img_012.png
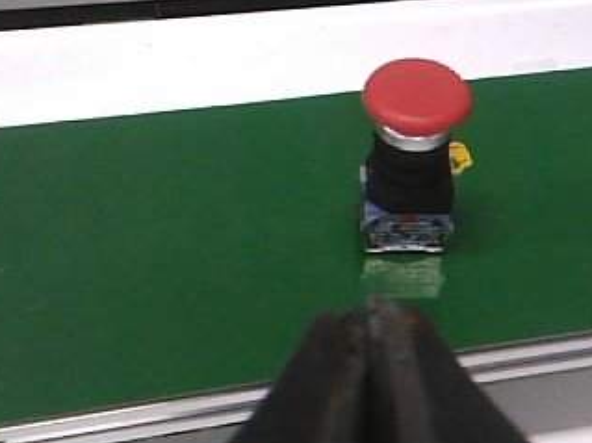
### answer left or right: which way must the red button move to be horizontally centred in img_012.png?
left

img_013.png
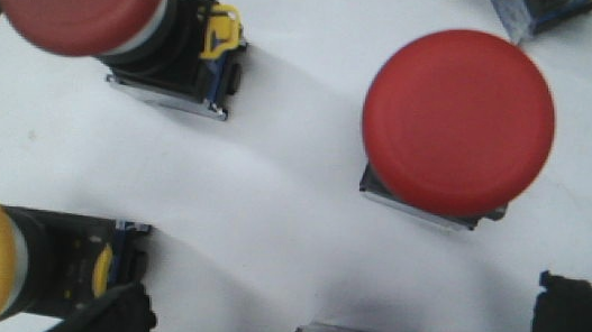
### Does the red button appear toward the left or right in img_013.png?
right

